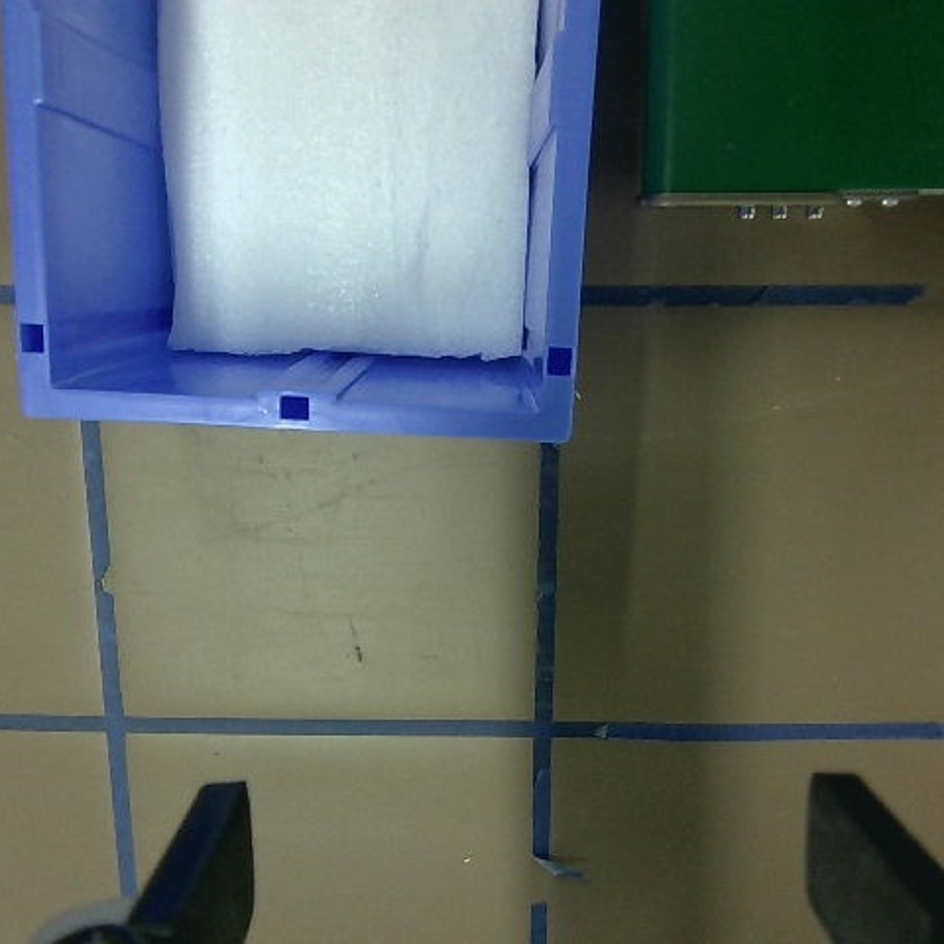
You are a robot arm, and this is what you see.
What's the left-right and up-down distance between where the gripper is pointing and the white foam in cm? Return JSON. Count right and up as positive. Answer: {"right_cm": -6.3, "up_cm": 18.0}
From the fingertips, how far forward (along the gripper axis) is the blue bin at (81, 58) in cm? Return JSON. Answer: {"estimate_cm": 20.2}
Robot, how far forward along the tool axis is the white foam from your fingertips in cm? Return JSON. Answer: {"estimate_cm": 27.2}
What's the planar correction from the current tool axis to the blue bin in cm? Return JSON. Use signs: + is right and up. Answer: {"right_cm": -15.2, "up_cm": 19.2}
